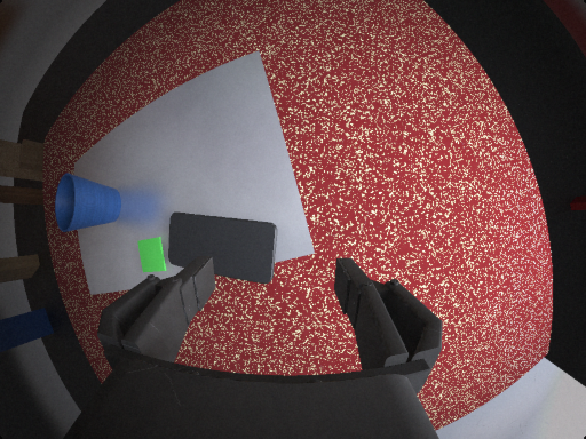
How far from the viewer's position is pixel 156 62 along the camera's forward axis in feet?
0.951

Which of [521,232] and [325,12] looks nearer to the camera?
[521,232]

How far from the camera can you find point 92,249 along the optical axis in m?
0.310

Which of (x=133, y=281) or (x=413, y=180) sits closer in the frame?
(x=413, y=180)

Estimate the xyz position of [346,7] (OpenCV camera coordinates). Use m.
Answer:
(0.084, -0.336, 0.239)

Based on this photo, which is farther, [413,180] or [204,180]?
[204,180]

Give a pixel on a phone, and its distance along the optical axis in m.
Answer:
(227,245), 0.255 m

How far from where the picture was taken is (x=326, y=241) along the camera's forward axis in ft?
0.809

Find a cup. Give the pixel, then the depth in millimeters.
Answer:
[87, 204], 219 millimeters

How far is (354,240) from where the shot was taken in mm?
242

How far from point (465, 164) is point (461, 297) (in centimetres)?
16.9

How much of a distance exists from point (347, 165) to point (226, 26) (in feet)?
1.027

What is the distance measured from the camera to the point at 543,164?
29.75 inches

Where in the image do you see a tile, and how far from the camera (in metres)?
(151, 255), 0.279 metres

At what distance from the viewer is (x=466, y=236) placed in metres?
0.220

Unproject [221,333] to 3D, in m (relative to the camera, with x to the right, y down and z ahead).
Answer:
(-0.096, 0.153, 0.267)

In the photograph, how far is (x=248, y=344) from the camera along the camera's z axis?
10.28 inches

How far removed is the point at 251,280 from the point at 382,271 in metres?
0.150

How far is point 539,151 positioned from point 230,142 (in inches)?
68.19

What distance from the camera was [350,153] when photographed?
0.795 feet
